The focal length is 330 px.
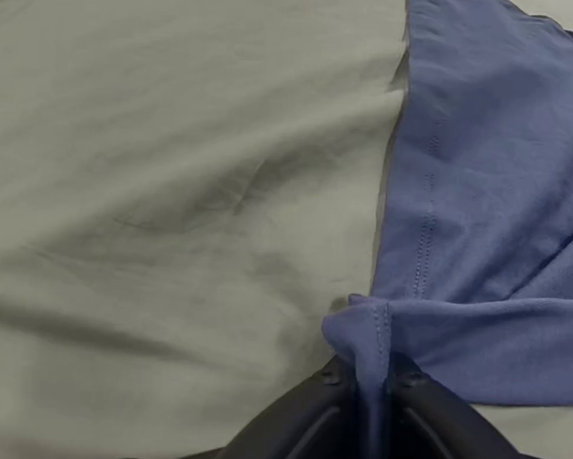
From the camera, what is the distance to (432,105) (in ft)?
0.503

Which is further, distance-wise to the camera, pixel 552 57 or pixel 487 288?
pixel 552 57

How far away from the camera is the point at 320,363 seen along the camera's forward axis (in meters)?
0.102

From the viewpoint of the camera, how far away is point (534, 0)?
0.330 metres

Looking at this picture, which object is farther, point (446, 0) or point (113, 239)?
point (446, 0)

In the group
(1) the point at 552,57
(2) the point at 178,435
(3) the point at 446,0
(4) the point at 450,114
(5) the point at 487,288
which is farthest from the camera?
(3) the point at 446,0

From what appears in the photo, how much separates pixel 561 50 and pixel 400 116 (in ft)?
0.768

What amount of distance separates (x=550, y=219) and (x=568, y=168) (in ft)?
0.142

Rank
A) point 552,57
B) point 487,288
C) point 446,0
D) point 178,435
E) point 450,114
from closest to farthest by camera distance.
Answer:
point 178,435 → point 487,288 → point 450,114 → point 552,57 → point 446,0

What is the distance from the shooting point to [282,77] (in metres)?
0.164

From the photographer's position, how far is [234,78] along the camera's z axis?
164mm

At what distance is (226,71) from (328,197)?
0.096m

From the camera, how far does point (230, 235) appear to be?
0.119 meters

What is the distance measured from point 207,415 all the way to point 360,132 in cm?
12.8

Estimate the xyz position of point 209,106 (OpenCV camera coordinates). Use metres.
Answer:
(-0.039, -0.057, 0.152)

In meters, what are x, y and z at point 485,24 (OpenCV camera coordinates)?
(0.160, -0.179, 0.212)

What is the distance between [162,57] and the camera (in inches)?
6.92

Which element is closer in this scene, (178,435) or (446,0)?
(178,435)

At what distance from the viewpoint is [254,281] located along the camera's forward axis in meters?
0.111

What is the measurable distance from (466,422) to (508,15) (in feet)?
1.168

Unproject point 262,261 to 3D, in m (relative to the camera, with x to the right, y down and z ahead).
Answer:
(-0.008, 0.011, 0.115)

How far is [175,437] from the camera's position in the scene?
3.37 inches
